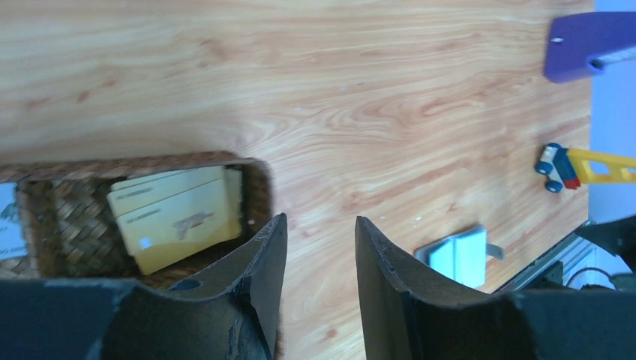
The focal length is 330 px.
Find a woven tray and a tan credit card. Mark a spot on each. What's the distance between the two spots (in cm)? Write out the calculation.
Woven tray: at (76, 249), depth ≈ 25.7 cm
Tan credit card: at (186, 219), depth ≈ 27.4 cm
Offset in the image plane ≈ 8.5 cm
Depth offset = 27.4 - 25.7 = 1.7 cm
Distance = √(offset in the image plane² + depth offset²) = √(8.5² + 1.7²) = 8.7 cm
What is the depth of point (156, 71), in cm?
27.3
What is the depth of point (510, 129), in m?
0.57
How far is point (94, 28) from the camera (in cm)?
24.8
